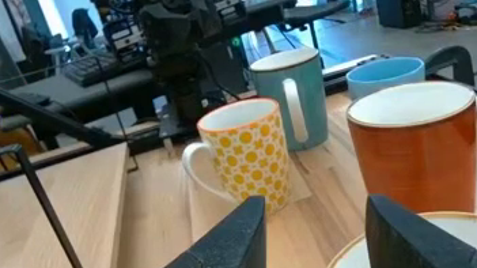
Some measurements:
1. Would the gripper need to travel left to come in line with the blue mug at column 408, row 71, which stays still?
no
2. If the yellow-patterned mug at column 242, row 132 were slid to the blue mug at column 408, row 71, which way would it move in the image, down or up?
up
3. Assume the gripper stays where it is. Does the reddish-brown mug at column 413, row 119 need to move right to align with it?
no
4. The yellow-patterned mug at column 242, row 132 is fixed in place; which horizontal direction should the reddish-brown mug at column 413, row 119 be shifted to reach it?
left
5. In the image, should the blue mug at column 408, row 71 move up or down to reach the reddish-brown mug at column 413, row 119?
down
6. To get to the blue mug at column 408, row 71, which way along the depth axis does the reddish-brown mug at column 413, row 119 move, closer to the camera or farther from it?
farther
